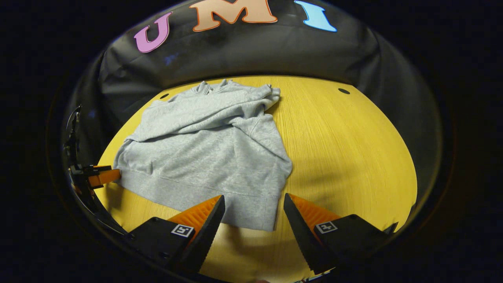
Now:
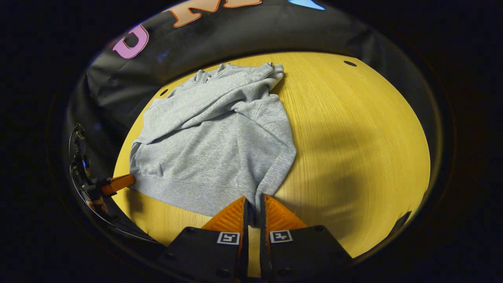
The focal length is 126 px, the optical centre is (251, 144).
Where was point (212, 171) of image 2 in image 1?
[202, 174]
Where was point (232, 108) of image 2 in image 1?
[230, 122]
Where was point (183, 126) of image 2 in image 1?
[180, 131]
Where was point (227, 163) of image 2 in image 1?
[218, 168]
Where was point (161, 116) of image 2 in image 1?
[160, 118]
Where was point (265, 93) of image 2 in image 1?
[261, 112]
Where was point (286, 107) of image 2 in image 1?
[278, 127]
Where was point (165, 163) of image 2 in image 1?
[156, 162]
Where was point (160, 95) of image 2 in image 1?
[160, 98]
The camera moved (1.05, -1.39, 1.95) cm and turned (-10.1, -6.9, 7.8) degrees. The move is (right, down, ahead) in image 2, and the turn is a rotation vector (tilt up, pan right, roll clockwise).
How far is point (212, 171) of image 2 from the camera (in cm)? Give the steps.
In image 1: (202, 174)
Lens distortion: too large to triangulate
Estimated depth ≈ 17.6 cm
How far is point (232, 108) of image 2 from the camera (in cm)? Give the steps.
In image 1: (230, 122)
Lens distortion: too large to triangulate
Estimated depth ≈ 22.1 cm
